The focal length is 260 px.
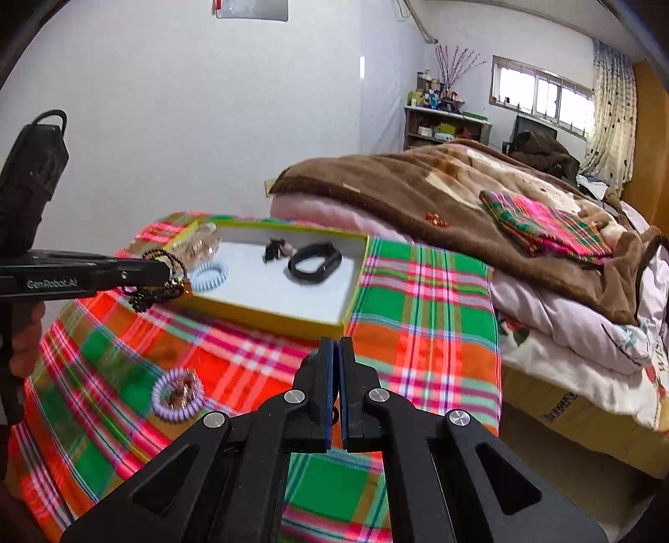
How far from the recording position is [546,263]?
0.38 meters

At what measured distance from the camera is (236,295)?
280 millimetres

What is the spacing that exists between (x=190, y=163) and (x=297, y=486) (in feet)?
3.59

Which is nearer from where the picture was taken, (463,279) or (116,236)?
(463,279)

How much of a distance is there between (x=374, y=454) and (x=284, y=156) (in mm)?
1335

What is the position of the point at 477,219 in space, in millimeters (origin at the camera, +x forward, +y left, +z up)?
(503, -325, 138)

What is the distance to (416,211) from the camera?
50.4 centimetres

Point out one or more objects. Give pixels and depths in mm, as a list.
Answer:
- beads (156, 287): 160 mm

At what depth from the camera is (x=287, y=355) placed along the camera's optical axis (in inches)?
8.72

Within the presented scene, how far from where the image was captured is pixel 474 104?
1.70 meters

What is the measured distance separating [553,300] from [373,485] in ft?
1.36

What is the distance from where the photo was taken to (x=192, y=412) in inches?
6.67

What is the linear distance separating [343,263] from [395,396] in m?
0.25

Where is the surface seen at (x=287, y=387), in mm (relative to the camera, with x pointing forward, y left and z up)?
(196, 37, -88)

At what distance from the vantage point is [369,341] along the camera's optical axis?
0.23 meters

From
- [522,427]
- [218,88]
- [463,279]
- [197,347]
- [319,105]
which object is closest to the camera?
[197,347]

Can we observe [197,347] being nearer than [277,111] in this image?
Yes

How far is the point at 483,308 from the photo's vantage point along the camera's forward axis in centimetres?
26.0
